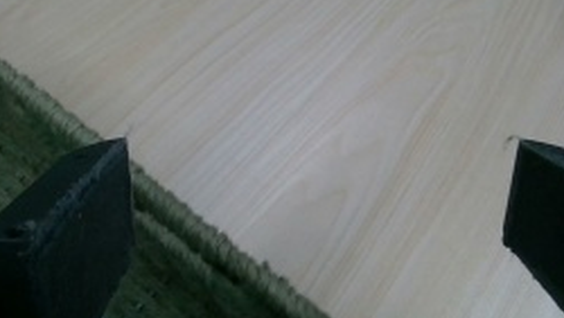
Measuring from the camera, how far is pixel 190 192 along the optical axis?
272 millimetres

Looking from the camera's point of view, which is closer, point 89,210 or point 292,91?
point 89,210

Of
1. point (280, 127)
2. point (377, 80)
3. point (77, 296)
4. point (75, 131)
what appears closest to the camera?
point (77, 296)

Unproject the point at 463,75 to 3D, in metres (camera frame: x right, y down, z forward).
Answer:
(0.121, -0.056, 0.325)

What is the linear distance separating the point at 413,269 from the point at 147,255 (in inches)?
5.27

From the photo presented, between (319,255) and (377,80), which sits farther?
(377,80)

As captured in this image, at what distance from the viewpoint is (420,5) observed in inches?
14.12

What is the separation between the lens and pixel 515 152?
0.30 meters

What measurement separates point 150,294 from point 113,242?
160mm

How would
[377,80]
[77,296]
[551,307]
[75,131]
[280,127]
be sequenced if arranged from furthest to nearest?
[377,80] > [280,127] > [551,307] > [75,131] > [77,296]

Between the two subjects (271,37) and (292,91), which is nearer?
(292,91)

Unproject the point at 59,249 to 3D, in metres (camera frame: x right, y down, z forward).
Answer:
(-0.032, 0.013, 0.070)

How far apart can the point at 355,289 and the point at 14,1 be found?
0.31m

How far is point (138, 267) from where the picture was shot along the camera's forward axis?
0.24 metres

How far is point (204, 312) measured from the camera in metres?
0.23

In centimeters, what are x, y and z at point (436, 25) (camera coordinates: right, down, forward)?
(11.1, -9.6, 34.8)

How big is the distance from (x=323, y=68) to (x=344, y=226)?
11.1 centimetres

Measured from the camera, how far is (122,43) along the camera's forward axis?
0.33 metres

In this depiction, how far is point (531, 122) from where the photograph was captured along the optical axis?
307 mm

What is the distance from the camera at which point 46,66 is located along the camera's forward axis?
314 mm

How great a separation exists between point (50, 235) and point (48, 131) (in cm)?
10.9

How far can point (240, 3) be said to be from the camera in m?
0.35

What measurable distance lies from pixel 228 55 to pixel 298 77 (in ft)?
0.16
